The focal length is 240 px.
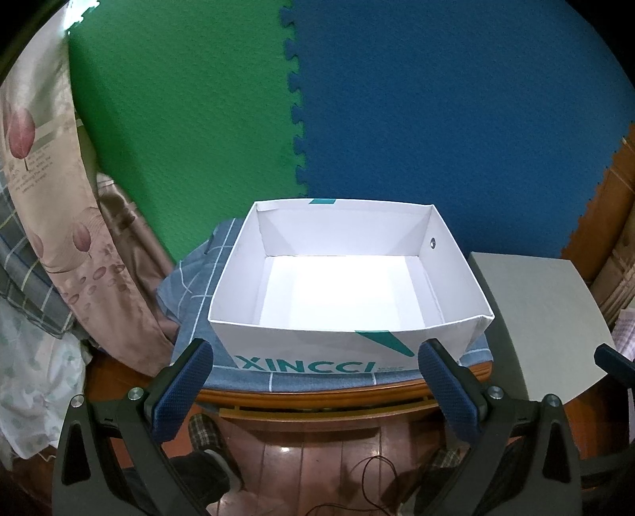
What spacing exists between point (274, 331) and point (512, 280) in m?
0.51

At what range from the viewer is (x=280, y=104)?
0.49 metres

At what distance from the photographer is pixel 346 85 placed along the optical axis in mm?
439

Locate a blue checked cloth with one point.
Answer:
[190, 286]

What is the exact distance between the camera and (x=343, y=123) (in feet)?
1.65

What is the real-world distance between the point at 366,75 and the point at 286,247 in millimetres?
438

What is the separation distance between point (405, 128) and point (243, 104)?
40.4 cm

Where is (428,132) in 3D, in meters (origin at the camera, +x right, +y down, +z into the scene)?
(0.274, -0.334, 0.477)

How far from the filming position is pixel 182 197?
679 mm

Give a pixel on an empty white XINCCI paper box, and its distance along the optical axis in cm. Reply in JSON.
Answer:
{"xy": [341, 286], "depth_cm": 42.7}

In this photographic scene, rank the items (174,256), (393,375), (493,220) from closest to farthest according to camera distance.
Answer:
1. (393,375)
2. (493,220)
3. (174,256)

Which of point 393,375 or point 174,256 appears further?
point 174,256

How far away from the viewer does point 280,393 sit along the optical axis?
0.29 meters

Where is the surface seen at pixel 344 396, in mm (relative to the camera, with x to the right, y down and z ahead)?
(38, 166, 291)

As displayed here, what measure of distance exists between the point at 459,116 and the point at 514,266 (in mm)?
384

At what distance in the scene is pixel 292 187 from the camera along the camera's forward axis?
2.082 ft

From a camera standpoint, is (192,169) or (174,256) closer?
(192,169)

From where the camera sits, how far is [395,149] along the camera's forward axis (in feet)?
1.71

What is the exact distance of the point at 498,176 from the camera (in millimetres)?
501
